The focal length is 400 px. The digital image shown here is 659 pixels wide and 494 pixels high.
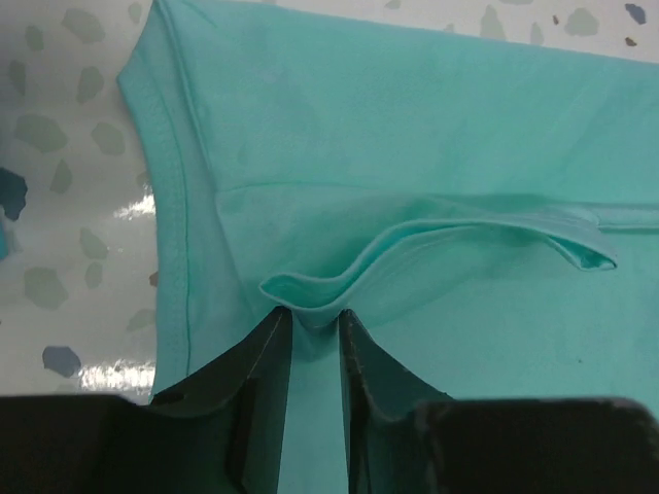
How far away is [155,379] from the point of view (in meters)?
0.175

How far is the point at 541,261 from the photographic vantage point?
21.2 centimetres

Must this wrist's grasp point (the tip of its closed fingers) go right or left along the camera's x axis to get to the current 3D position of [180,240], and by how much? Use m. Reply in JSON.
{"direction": "left", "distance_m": 0.060}

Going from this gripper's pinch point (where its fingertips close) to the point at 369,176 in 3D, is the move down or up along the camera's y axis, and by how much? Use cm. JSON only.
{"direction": "up", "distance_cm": 6.0}

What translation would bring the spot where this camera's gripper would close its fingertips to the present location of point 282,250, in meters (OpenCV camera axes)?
(-0.016, -0.024, 0.033)

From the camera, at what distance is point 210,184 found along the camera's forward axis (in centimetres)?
17.7

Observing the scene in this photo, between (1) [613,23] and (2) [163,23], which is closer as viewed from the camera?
(2) [163,23]

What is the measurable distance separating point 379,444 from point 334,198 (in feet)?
0.525

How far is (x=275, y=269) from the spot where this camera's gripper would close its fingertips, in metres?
0.041

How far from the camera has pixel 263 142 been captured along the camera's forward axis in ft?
0.596

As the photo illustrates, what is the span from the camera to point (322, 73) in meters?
0.189

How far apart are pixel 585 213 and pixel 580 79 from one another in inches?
2.94

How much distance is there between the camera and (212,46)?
17.7 cm

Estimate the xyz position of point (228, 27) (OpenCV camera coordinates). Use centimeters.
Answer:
(-4.9, -10.0, 17.9)

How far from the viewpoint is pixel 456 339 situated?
20.3 cm

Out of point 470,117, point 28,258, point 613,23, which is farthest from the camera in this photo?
point 613,23

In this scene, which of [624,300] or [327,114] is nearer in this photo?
[327,114]

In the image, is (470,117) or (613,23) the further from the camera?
(613,23)

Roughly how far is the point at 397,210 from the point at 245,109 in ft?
0.275

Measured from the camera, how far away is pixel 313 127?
7.38 inches

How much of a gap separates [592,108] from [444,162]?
3.75 inches

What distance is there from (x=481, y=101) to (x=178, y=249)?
0.544ft

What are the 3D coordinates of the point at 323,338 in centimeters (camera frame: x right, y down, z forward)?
(-0.6, 4.0, 18.3)

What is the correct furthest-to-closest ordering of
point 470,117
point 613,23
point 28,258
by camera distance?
1. point 613,23
2. point 470,117
3. point 28,258

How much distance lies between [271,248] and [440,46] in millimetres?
133

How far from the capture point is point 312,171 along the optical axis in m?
0.187

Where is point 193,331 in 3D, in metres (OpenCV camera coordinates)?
(-0.063, 0.036, 0.176)
